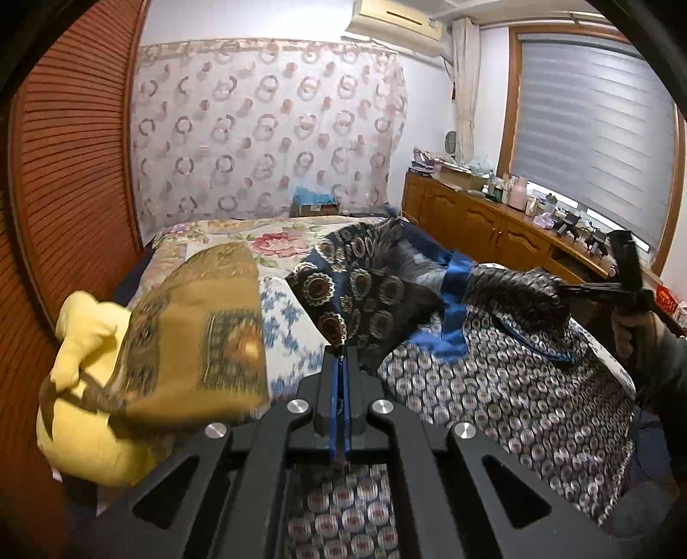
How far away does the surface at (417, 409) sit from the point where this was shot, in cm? 22.9 cm.
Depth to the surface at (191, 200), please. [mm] 1708 mm.
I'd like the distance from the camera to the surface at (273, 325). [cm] 31.8 cm.
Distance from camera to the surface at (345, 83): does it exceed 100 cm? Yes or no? Yes.
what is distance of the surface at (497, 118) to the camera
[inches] 60.3 in.
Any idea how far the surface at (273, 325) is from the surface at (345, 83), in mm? 2072 mm.
